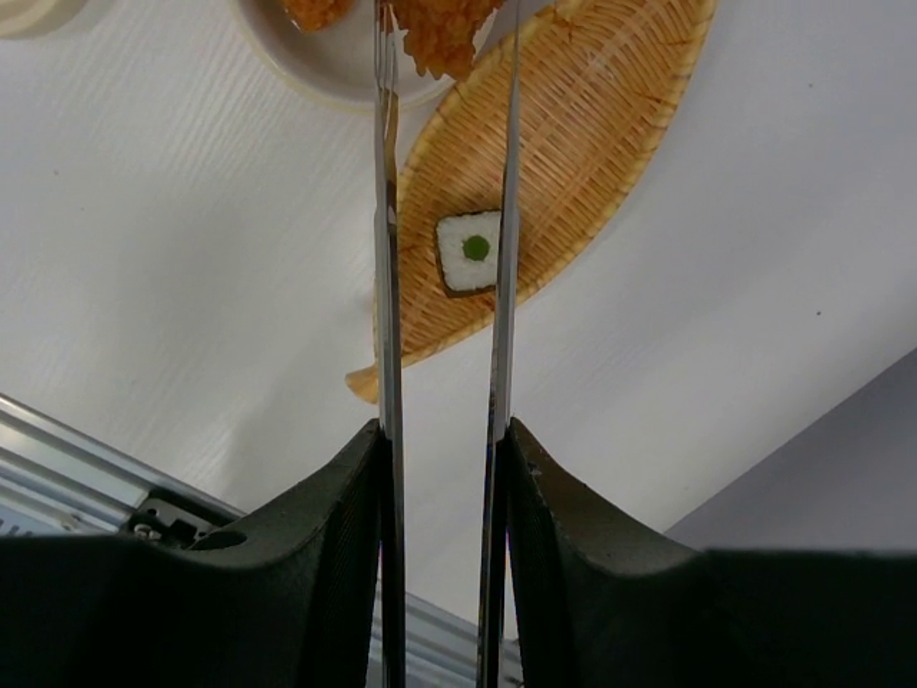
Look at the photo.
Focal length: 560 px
Find the true width of the sushi roll.
Options: 68 millimetres | 32 millimetres
32 millimetres
Report the depth value at the woven orange boat-shaped dish.
Options: 283 millimetres | 1021 millimetres | 537 millimetres
283 millimetres
What is the Euclidean distance between the sushi roll at column 466, row 237 and the woven orange boat-shaped dish at column 606, row 65?
Options: 347 millimetres | 197 millimetres | 112 millimetres | 611 millimetres
112 millimetres
Give the depth of the sushi roll relative to the camera.
Options: 300 millimetres | 1228 millimetres | 607 millimetres
300 millimetres
